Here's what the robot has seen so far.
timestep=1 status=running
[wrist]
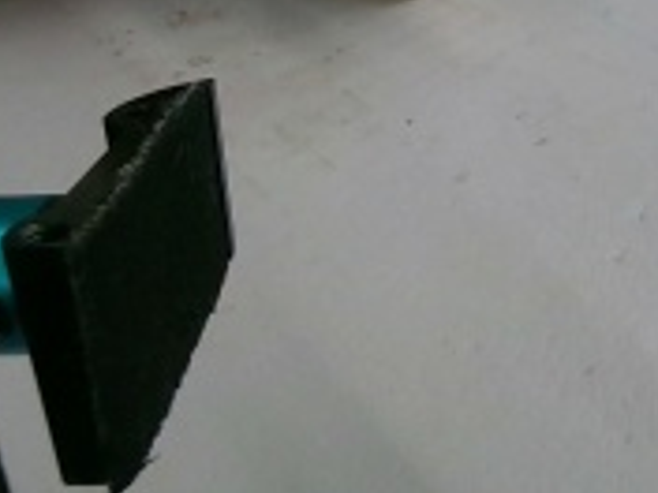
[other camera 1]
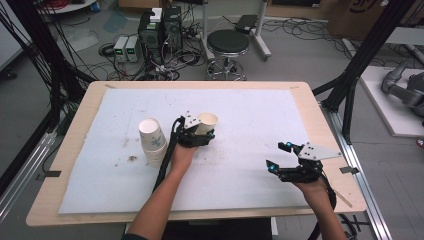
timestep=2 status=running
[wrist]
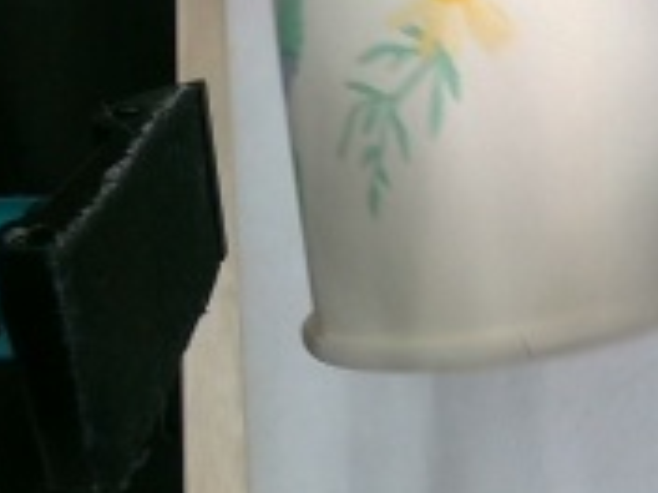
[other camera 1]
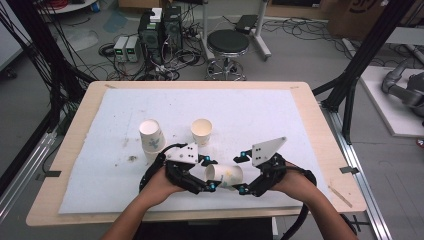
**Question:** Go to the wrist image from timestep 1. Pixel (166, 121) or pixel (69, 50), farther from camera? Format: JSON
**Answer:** {"estimate": "pixel (69, 50)"}

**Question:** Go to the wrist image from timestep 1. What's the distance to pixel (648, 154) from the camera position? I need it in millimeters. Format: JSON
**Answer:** {"estimate_mm": 248}

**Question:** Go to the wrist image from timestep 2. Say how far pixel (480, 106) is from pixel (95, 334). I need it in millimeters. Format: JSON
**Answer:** {"estimate_mm": 49}

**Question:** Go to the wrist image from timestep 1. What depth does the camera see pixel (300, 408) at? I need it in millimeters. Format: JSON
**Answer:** {"estimate_mm": 197}

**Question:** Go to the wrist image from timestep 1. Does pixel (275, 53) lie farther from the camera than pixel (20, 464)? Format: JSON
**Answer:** {"estimate": true}

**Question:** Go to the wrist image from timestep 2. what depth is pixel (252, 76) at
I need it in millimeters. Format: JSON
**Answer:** {"estimate_mm": 245}

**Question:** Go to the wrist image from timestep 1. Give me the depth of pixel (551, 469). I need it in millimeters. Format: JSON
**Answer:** {"estimate_mm": 181}

